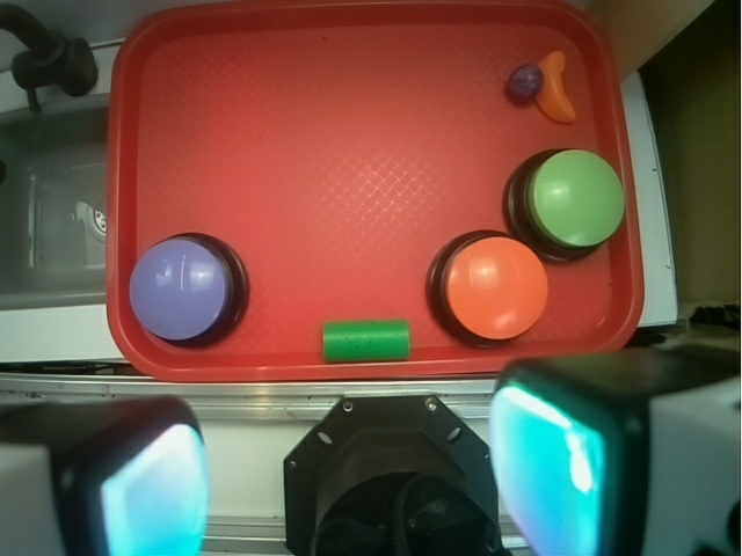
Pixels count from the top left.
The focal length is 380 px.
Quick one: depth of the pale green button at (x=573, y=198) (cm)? 26.6 centimetres
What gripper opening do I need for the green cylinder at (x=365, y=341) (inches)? 1.2 inches
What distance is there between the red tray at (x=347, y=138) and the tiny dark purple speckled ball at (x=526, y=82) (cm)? 14.6 centimetres
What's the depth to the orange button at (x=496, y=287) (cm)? 26.2 centimetres
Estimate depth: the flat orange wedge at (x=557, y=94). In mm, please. 293 millimetres
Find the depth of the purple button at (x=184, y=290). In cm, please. 25.9 centimetres
